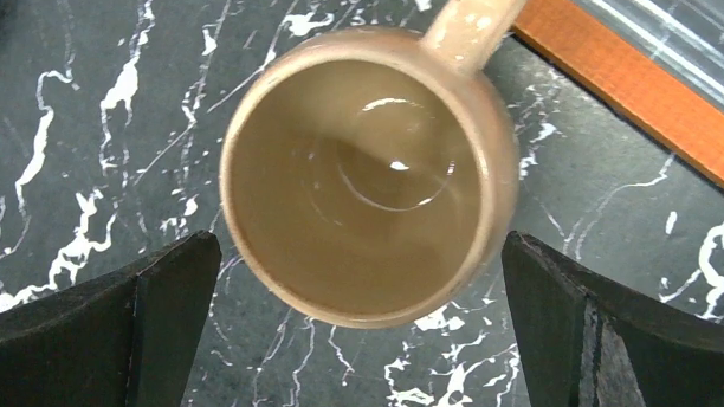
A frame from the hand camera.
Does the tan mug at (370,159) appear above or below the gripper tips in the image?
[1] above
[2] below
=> 1
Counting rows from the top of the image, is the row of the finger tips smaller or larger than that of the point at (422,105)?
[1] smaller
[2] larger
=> 2
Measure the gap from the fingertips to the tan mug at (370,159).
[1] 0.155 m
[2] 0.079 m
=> 2
